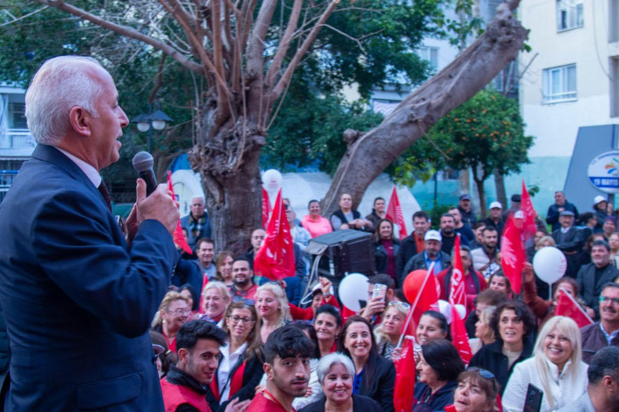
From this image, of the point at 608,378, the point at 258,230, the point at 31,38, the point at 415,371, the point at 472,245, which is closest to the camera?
the point at 608,378

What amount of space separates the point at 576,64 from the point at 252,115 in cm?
1856

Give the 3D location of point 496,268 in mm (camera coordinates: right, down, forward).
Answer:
(2180, 728, 8196)

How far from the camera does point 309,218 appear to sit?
9.49 metres

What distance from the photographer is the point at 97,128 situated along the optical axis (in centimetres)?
193

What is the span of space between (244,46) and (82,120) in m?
7.33

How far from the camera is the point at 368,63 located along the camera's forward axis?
56.2ft

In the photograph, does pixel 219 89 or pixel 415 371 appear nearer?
pixel 415 371

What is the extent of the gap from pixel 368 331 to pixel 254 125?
464 cm

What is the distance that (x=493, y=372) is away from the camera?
4.75 m

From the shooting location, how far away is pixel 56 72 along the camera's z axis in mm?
1891

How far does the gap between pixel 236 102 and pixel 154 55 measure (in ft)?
22.5

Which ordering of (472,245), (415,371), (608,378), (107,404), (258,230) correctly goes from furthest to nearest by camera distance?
(472,245), (258,230), (415,371), (608,378), (107,404)

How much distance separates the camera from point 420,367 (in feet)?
13.5

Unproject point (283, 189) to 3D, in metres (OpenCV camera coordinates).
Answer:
(-0.55, -0.36, 14.67)

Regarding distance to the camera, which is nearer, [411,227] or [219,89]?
[219,89]

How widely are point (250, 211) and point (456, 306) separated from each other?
3996 millimetres

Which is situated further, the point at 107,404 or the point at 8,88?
the point at 8,88

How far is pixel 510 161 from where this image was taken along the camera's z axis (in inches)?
763

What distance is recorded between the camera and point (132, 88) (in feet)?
50.7

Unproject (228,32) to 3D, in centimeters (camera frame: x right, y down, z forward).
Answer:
(-95, -204, 815)

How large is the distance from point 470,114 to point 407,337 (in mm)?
14934

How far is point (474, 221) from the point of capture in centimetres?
1215
